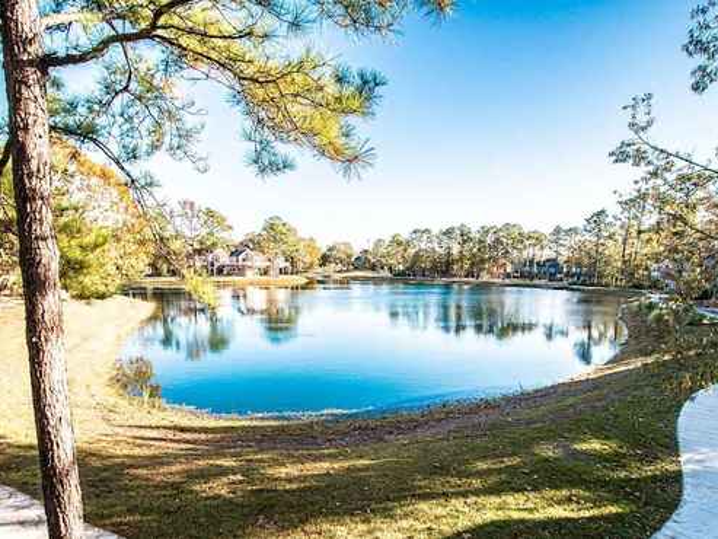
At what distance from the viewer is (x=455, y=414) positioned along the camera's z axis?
33.0 feet

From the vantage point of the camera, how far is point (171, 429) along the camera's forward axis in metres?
8.84

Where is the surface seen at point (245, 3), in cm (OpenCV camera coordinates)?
(-81, -190, 304)

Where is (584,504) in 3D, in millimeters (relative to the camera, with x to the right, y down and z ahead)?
(2549, 2652, 4693)

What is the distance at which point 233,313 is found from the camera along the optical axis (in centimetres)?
2993

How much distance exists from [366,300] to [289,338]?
18.5 metres

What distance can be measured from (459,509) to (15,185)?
4836 millimetres

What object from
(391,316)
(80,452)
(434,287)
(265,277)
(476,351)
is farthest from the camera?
(265,277)

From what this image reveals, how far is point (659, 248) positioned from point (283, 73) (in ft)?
16.7

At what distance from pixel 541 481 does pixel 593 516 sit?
2.47ft

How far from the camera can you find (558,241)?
72511mm

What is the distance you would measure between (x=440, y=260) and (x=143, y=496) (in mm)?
69968

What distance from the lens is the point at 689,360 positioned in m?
4.85

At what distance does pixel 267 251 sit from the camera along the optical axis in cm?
7472

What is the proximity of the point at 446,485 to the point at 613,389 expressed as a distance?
23.2ft

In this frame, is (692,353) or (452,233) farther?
(452,233)

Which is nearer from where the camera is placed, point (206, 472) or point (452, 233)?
point (206, 472)

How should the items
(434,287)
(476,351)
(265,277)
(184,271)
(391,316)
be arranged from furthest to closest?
(265,277) > (434,287) > (391,316) > (476,351) > (184,271)

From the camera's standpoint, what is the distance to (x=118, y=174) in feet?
12.2

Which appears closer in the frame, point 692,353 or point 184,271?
point 184,271

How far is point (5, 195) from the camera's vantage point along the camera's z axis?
4.55 metres

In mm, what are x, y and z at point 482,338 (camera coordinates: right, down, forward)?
(6269, 3499, 21137)

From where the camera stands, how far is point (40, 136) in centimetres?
258
